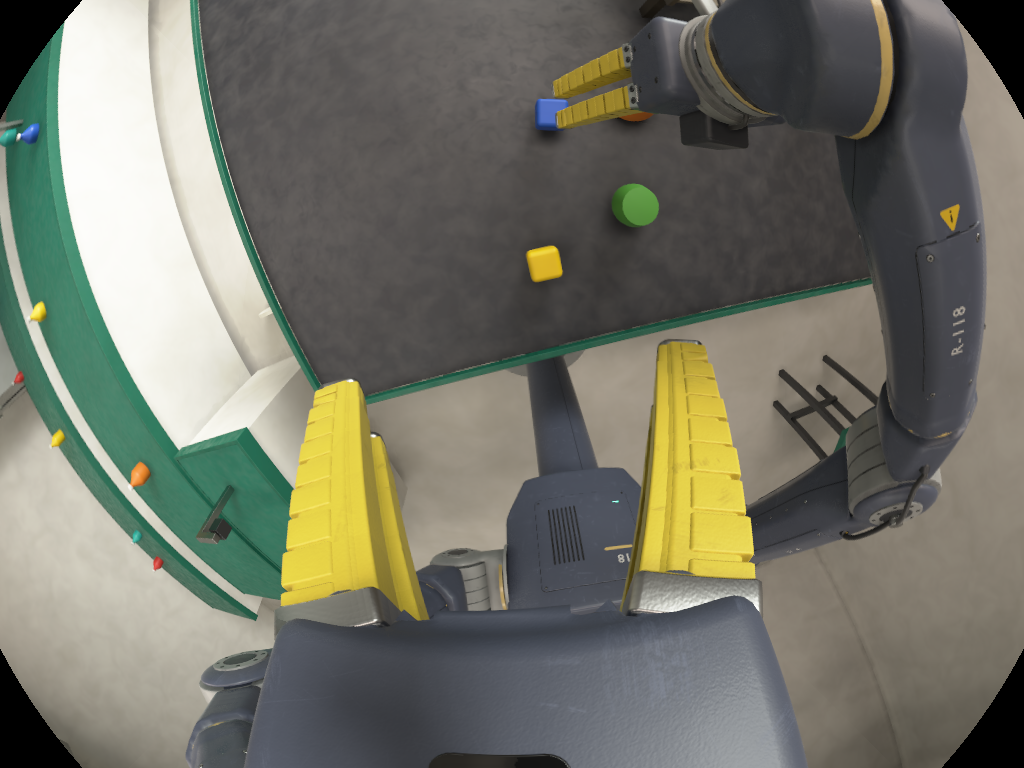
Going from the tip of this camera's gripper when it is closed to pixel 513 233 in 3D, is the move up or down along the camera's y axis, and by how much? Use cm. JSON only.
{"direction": "up", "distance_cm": 29.8}

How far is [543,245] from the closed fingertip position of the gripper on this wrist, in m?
0.572

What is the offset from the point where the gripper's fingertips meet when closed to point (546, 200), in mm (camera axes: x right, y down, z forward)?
(66, -356, 449)

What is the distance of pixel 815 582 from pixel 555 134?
5569mm

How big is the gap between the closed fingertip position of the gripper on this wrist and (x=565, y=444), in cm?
69.8

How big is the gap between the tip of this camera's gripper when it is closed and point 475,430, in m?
1.883

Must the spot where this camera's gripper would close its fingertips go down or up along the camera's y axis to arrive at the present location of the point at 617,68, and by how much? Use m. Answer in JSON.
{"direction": "up", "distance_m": 0.211}

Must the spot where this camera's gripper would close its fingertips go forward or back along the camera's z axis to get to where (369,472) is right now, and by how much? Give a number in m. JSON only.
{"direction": "back", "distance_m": 0.051}

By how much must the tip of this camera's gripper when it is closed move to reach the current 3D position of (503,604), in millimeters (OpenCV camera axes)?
(-14, 368, 363)

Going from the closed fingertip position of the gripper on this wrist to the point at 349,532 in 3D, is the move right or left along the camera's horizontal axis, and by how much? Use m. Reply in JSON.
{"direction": "left", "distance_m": 0.037}

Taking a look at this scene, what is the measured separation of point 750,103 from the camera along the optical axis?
0.101 metres

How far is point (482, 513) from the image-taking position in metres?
2.413

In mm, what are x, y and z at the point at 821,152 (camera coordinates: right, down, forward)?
(771, -577, 475)

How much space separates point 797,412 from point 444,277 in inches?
93.11

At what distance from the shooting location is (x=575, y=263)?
662mm

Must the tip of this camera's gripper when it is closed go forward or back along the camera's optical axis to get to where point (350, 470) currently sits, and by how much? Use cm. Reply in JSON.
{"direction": "back", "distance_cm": 5.8}

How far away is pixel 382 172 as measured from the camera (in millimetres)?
551

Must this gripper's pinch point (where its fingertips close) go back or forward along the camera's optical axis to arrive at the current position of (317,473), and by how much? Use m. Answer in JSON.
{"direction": "back", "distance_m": 0.061}

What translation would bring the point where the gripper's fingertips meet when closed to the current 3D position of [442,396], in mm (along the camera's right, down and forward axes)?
(-379, 61, 1724)

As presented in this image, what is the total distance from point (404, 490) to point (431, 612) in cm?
185.3
